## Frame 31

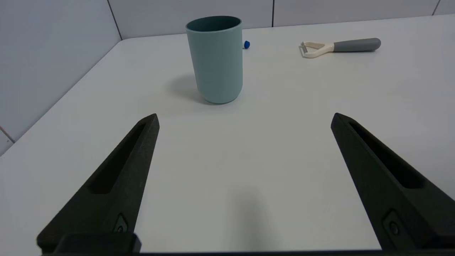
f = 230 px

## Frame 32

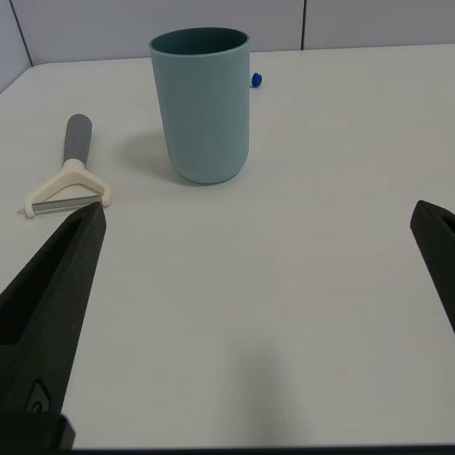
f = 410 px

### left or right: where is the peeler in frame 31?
Right

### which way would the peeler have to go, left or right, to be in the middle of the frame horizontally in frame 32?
Right

